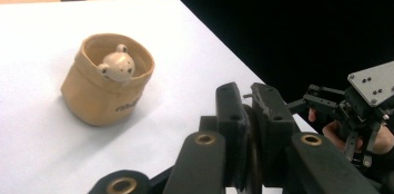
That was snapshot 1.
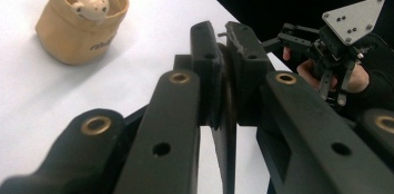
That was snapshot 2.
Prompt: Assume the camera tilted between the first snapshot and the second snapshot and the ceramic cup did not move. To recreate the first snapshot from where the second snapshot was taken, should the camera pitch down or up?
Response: up

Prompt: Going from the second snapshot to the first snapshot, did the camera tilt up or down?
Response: up

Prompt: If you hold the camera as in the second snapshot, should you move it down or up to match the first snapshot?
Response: up

